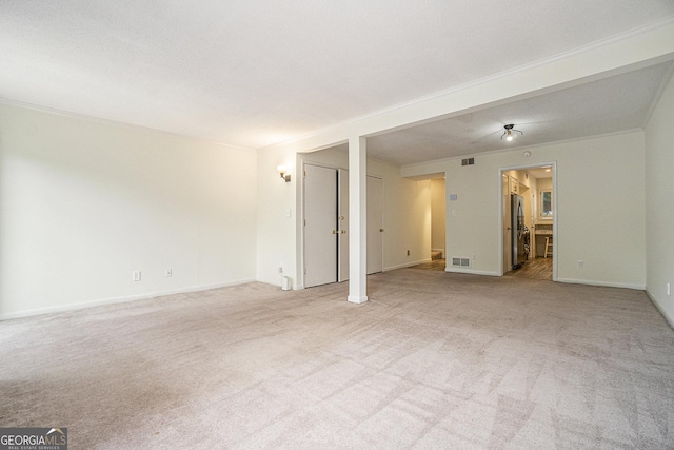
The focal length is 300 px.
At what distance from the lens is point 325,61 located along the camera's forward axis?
8.94 ft

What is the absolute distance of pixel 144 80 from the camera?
305 centimetres

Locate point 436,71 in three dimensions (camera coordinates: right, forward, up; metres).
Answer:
(0.97, 2.92, 1.49)

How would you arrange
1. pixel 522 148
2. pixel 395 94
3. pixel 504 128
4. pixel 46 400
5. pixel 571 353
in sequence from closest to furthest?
pixel 46 400 < pixel 571 353 < pixel 395 94 < pixel 504 128 < pixel 522 148

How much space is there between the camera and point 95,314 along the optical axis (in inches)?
148

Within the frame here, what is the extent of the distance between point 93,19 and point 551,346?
4.48 m

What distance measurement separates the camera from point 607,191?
5.21 m

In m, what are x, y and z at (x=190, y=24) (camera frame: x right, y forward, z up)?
(-1.07, 2.20, 1.46)

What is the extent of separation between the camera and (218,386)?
206 centimetres

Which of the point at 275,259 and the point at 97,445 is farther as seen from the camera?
the point at 275,259

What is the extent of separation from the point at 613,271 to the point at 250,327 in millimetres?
5991

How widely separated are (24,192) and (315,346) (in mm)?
3967

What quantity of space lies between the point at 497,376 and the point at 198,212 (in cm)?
477

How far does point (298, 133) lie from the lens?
16.1ft

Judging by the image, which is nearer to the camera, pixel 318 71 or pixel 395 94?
pixel 318 71

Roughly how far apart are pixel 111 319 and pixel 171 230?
1623 mm

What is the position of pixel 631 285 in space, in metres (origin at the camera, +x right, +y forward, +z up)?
(4.87, 4.98, -0.99)

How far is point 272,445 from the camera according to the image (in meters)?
1.49

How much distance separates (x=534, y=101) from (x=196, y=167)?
506 centimetres

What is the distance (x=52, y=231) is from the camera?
379 centimetres

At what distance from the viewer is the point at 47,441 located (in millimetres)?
1560

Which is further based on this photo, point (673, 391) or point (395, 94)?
point (395, 94)

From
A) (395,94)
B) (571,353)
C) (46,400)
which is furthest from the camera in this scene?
(395,94)
